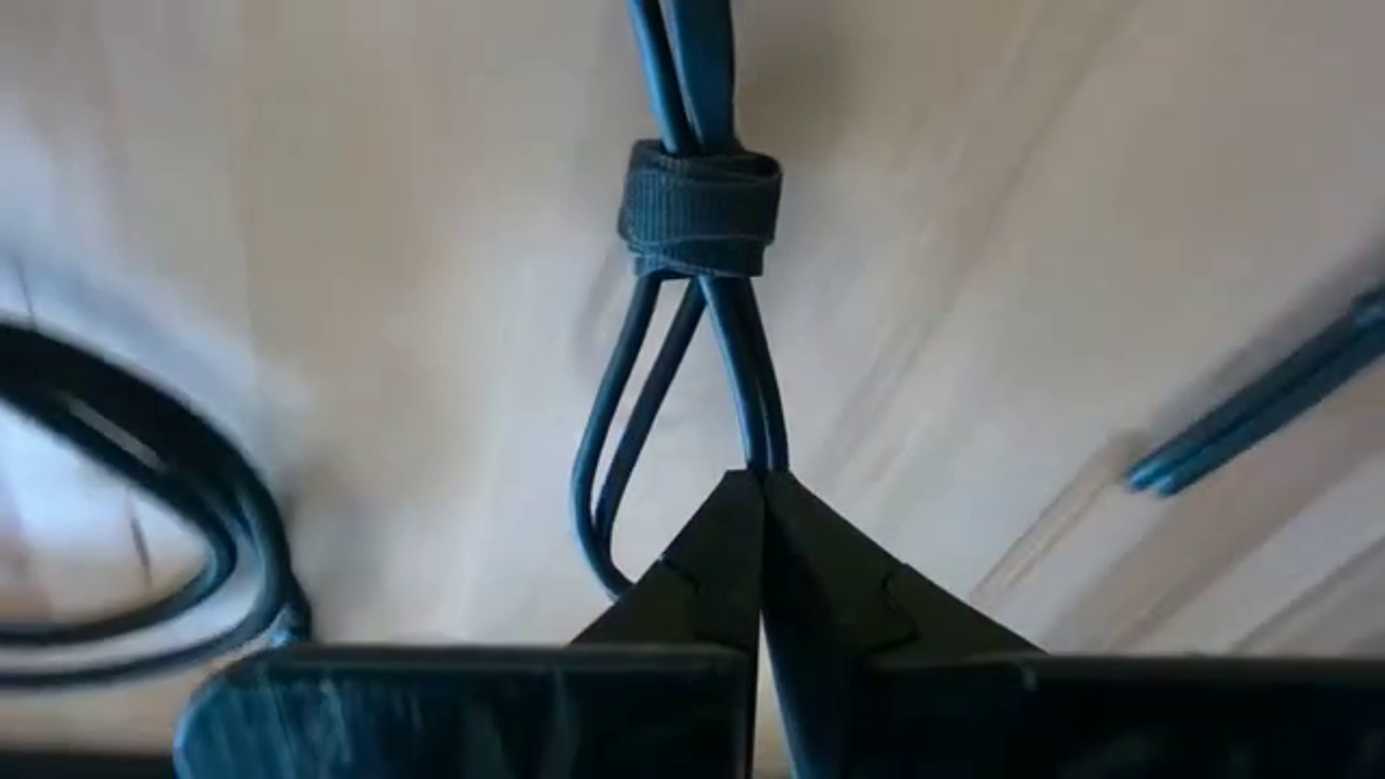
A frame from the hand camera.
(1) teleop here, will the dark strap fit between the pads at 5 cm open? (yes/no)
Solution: yes
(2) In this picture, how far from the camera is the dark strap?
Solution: about 9.6 cm
